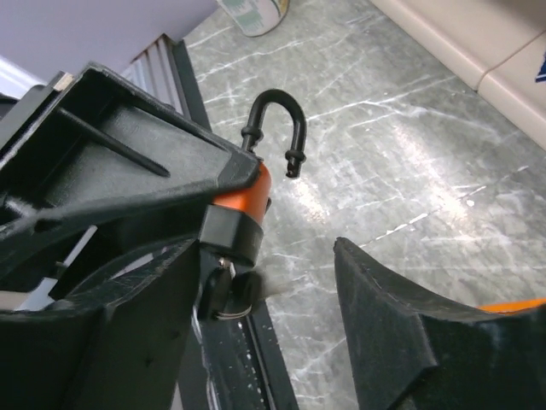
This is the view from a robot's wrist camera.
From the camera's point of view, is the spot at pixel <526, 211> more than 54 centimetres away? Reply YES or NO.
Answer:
NO
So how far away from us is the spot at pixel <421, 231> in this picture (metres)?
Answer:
The spot at pixel <421, 231> sits about 0.351 metres away.
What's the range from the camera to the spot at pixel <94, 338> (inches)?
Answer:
Its depth is about 2.6 inches.
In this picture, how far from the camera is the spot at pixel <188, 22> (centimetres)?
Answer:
Close to 65.2 centimetres.
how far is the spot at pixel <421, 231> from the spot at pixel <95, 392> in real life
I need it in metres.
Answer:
That's roughly 0.338 metres.
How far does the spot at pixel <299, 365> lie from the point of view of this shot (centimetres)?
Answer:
37.4 centimetres.
